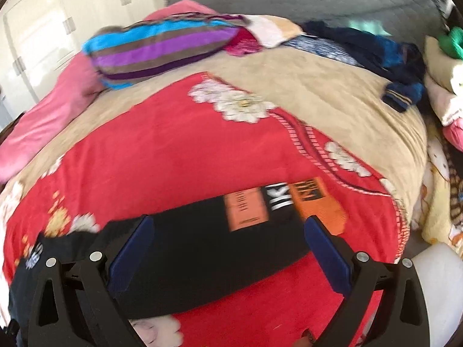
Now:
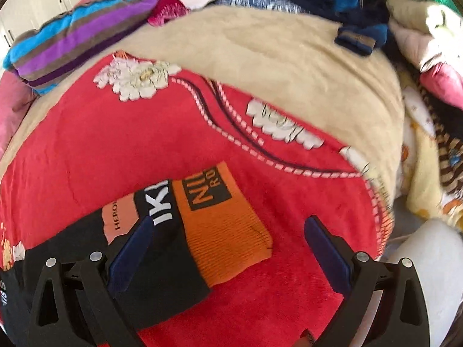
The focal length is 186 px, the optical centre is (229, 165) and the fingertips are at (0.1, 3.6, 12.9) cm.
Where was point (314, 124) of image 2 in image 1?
[366, 162]
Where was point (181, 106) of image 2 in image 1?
[281, 135]
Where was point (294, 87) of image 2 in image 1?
[353, 135]
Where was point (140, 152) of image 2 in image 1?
[250, 161]
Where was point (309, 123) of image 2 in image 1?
[363, 161]
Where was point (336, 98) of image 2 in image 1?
[379, 145]
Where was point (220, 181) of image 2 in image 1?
[317, 187]
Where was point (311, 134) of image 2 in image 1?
[364, 168]
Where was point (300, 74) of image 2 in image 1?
[357, 125]
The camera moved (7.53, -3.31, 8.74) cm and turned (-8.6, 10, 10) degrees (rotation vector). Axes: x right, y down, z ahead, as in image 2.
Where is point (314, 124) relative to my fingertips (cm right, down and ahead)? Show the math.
Same point in image 1: (366, 162)
Lens distortion: too large to triangulate
Depth ~ 17.5 cm
Right of the camera ~ 8.9 cm
Down from the camera ~ -4.2 cm
From the fingertips = (right, down, depth) - fingertips = (8.9, -4.2, 17.5) - (0.1, 3.6, 12.9) = (8.8, -7.8, 4.6) cm
Between the fingers? no
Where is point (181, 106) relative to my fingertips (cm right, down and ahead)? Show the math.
Same point in image 1: (281, 135)
Lens distortion: too large to triangulate
Depth ~ 20.3 cm
Right of the camera ~ -5.5 cm
Down from the camera ~ -6.9 cm
From the fingertips = (right, down, depth) - fingertips = (-5.5, -6.9, 20.3) - (0.1, 3.6, 12.9) = (-5.6, -10.5, 7.4) cm
Between the fingers? no
